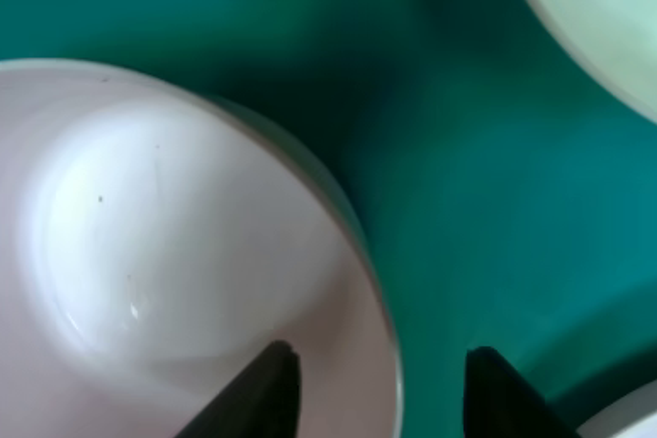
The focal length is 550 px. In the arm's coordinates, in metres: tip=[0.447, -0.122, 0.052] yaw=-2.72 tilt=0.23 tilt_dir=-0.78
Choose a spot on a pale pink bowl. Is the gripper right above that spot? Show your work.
Pale pink bowl: at (94, 241)
Where the gripper would land: (397, 257)
Gap right in the picture ≈ -0.081 m
Gap up in the picture ≈ 0.002 m
Picture right, in the arm's axes = (cos(yaw), sin(yaw)) = (cos(-2.72), sin(-2.72)) = (-0.912, -0.409)
Picture up, in the arm's axes = (-sin(yaw), cos(yaw)) = (0.409, -0.912)
Move = gap right × picture right + gap up × picture up = -0.081 × (-0.912, -0.409) + 0.002 × (0.409, -0.912) = (0.075, 0.031) m
New position = tip + move = (0.447, -0.122) + (0.075, 0.031) = (0.522, -0.091) m
Length of the move = √(0.075² + 0.031²) = 0.081 m
Lined up (within 0.02 m)? 0.081 ≥ 0.02, so no
